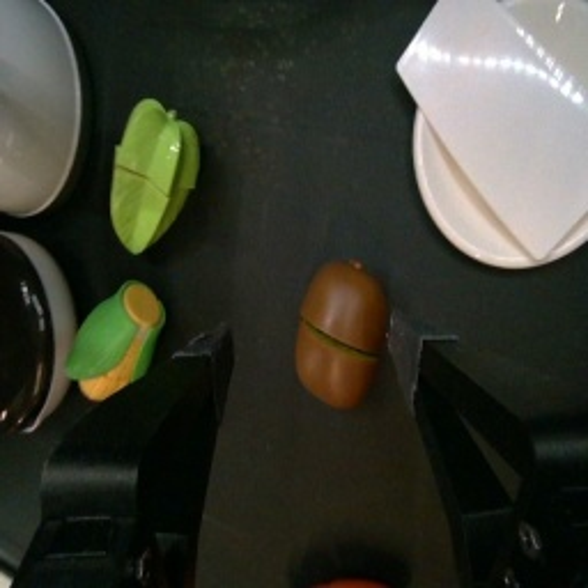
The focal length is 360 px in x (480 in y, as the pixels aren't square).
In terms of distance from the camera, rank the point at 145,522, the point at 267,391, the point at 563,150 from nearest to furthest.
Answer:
the point at 145,522, the point at 563,150, the point at 267,391

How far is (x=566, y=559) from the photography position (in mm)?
63

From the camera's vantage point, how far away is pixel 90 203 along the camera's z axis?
0.291 m

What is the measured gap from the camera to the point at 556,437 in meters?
0.071

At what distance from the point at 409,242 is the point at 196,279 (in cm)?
14.9

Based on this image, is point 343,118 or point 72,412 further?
point 72,412

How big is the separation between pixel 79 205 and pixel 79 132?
0.051 meters

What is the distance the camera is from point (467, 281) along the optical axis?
206 millimetres

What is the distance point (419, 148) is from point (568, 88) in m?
0.073

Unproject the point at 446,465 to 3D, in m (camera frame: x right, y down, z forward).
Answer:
(0.045, 0.039, 0.108)

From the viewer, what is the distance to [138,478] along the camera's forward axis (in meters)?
0.070

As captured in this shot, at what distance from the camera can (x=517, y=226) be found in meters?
0.186

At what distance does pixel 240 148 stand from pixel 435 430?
0.190 meters

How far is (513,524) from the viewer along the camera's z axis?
0.253ft

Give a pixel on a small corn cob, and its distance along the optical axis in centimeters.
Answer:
(115, 336), 24.0 centimeters

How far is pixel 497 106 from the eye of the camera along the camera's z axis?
0.188m

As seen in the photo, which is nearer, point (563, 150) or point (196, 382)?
point (196, 382)

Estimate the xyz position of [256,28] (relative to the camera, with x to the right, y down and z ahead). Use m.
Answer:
(-0.027, -0.132, 0.240)
